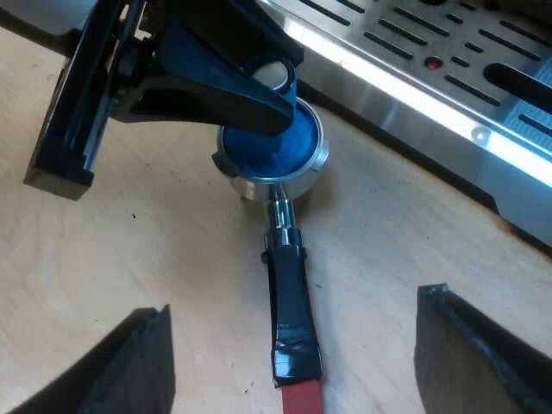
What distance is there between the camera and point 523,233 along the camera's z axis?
0.327 meters

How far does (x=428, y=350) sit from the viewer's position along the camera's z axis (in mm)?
112

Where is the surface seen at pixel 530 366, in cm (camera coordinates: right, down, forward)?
(3.7, 2.2, 7.9)

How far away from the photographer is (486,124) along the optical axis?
0.299m

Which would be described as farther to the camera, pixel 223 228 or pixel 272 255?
pixel 223 228

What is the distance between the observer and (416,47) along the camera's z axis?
1.093ft

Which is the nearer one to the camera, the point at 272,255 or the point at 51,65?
the point at 272,255

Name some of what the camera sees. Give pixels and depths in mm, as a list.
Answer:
- metal holder [316, 164]: 294 mm
- slotted steel drip tray [415, 87]: 318 mm

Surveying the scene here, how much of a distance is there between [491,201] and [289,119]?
147mm

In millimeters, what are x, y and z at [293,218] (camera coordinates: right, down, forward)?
(6, 1, 307)

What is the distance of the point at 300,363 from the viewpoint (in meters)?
0.270

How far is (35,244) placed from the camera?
0.339 m

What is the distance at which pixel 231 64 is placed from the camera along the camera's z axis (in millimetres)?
236

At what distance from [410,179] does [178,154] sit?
0.160 metres

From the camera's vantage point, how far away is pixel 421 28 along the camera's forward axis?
0.341 m

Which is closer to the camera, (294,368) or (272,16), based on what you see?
(294,368)

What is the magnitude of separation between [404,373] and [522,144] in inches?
5.53

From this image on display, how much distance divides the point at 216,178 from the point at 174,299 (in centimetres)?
8.9
